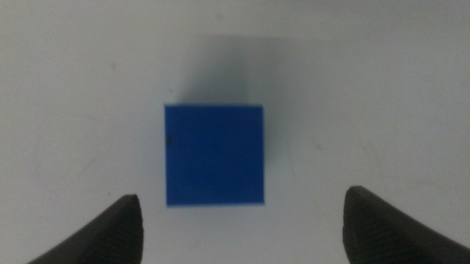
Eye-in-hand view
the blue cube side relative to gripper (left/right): left
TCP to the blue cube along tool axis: 55 mm
